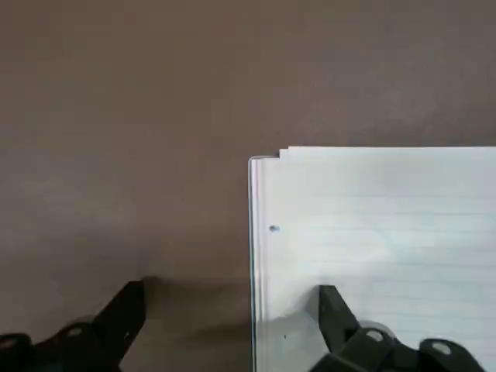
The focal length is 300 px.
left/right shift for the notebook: 8 cm right
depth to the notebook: 14 cm
